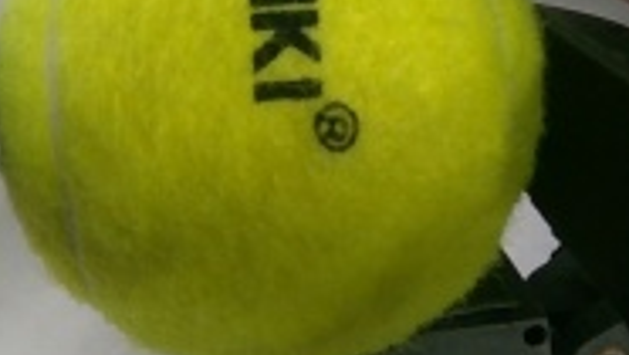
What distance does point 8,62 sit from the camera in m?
0.07

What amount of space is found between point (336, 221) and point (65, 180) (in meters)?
0.03

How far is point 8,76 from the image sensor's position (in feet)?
0.23

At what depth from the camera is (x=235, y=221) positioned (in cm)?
7.2

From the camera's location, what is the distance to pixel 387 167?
0.07 metres

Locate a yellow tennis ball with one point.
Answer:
(268, 96)

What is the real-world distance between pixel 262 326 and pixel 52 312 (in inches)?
4.37

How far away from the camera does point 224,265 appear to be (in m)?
0.07

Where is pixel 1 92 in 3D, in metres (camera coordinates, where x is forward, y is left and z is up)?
(0.070, 0.031, 0.008)

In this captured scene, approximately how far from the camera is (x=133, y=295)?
0.255 ft

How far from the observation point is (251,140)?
0.07 metres

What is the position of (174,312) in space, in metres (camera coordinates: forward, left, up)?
(0.078, 0.015, -0.014)

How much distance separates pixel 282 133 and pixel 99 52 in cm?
2.0

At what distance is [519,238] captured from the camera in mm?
216

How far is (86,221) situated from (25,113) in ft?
0.04
